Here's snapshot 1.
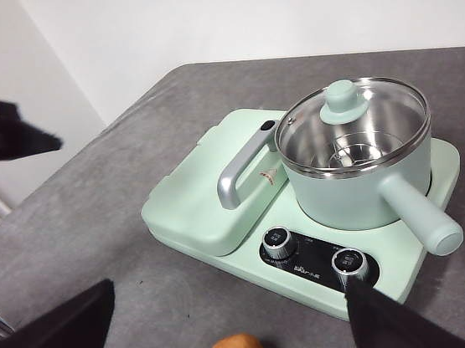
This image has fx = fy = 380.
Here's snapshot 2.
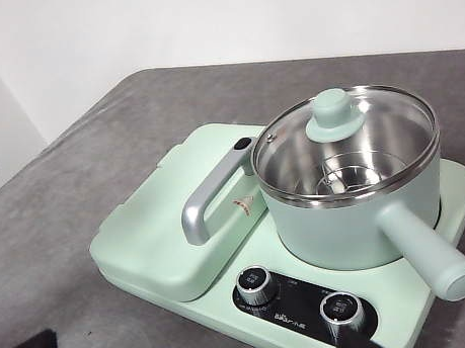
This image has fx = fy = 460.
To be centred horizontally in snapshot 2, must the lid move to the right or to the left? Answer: left
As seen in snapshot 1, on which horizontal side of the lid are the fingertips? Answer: left
